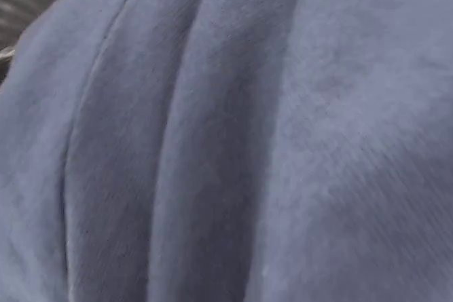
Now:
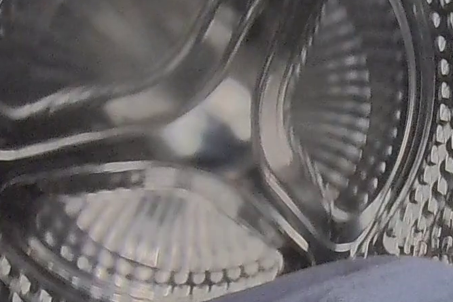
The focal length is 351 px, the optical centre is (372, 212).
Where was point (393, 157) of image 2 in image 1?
hidden
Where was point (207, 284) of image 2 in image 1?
hidden
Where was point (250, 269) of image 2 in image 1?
hidden
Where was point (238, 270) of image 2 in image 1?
hidden
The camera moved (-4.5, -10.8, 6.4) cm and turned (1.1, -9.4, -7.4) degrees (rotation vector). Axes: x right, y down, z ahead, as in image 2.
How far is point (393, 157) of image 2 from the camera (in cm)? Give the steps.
In image 1: hidden, so can't triangulate
Depth by eye ≈ 44.6 cm
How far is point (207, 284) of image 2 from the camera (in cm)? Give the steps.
In image 1: hidden, so can't triangulate
Depth by eye ≈ 40.4 cm
